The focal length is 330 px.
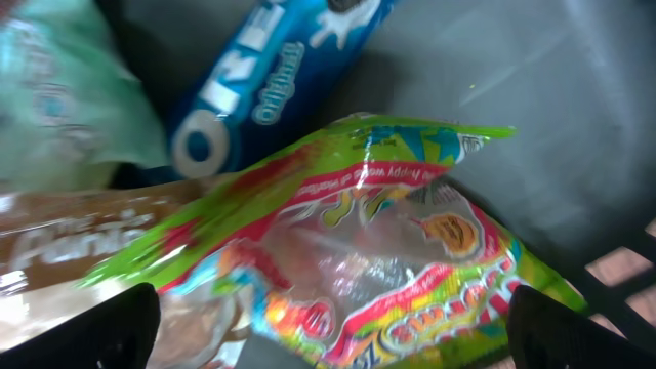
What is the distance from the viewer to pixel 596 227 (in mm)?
165

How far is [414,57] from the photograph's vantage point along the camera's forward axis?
14.6 centimetres

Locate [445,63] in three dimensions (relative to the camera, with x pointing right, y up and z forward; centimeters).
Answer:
(5.1, 5.4, 14.6)

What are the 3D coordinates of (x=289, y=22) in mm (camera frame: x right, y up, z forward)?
(-13, 54, 109)

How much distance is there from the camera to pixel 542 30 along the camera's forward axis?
0.141m

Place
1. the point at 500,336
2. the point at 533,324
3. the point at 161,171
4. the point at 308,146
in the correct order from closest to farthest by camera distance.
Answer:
the point at 533,324 → the point at 308,146 → the point at 161,171 → the point at 500,336

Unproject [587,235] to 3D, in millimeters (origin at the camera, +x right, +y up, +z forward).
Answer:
(130, -25, 166)

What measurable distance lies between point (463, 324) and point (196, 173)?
134 mm

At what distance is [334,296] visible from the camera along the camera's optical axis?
135 mm

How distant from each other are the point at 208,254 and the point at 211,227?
0.011m

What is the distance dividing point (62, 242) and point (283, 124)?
8.7 centimetres

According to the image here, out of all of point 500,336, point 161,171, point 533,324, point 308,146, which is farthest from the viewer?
point 500,336

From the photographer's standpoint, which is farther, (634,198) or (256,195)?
(634,198)

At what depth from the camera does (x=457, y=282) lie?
13.9 cm

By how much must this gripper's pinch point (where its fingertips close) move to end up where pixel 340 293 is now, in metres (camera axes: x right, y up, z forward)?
(0.005, -0.010, 0.040)

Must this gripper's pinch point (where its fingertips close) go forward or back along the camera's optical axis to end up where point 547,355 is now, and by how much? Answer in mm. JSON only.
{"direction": "back", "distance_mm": 19}

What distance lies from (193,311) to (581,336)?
153 millimetres

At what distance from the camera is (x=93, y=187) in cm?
11.5

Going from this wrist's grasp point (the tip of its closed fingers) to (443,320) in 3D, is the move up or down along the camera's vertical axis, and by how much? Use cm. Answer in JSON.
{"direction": "down", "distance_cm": 2.7}

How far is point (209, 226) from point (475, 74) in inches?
5.02

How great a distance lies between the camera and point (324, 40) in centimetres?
11.7

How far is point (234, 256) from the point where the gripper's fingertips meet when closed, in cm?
3.5

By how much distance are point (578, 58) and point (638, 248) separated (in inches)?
3.54

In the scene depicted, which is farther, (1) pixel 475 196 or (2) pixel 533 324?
(1) pixel 475 196

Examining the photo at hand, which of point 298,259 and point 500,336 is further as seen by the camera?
point 500,336

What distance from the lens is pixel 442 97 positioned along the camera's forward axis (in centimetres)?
15.1

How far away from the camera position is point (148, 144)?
12.1 centimetres
